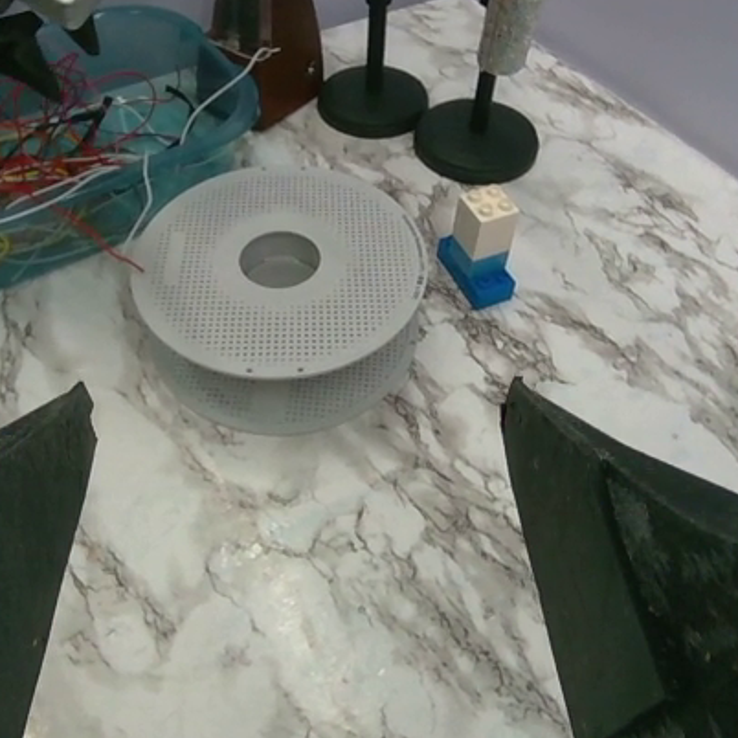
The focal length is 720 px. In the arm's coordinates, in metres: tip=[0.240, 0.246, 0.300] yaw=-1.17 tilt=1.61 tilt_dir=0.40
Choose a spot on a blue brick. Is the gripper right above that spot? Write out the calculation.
Blue brick: at (487, 290)
Going straight down, the gripper lands at: (302, 736)
Gap right in the image ≈ 0.133 m
Gap up in the image ≈ 0.287 m
Image right, in the arm's axes = (cos(yaw), sin(yaw)) = (cos(-1.17), sin(-1.17)) = (0.390, -0.921)
Image up, in the arm's axes = (-sin(yaw), cos(yaw)) = (0.921, 0.390)
Move = gap right × image right + gap up × image up = 0.133 × (0.390, -0.921) + 0.287 × (0.921, 0.390) = (0.316, -0.011) m
New position = tip + move = (0.240, 0.246) + (0.316, -0.011) = (0.556, 0.235) m
Length of the move = √(0.316² + (-0.011)²) = 0.316 m
Lined up (within 0.02 m)? 0.316 ≥ 0.02, so no
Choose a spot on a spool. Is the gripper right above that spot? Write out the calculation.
Spool: at (278, 292)
Going straight down, the gripper lands at: (302, 736)
Gap right in the image ≈ -0.019 m
Gap up in the image ≈ 0.240 m
Image right, in the arm's axes = (cos(yaw), sin(yaw)) = (cos(-1.17), sin(-1.17)) = (0.390, -0.921)
Image up, in the arm's axes = (-sin(yaw), cos(yaw)) = (0.921, 0.390)
Move = gap right × image right + gap up × image up = -0.019 × (0.390, -0.921) + 0.240 × (0.921, 0.390) = (0.214, 0.111) m
New position = tip + move = (0.240, 0.246) + (0.214, 0.111) = (0.454, 0.357) m
Length of the move = √(0.214² + 0.111²) = 0.241 m
Lined up (within 0.02 m)? 0.241 ≥ 0.02, so no
